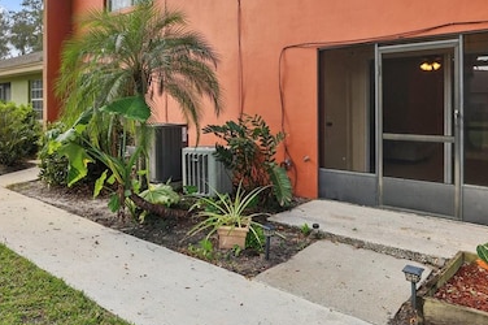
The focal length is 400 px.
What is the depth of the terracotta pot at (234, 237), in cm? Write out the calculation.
Opposite edges: (216, 232), (248, 232)
Actual size ≈ 35.9 cm
Apparent size = 248 - 216 = 32 px
Depth = focal length × actual size / apparent size = 400 × 35.9 / 32 = 448.8 cm
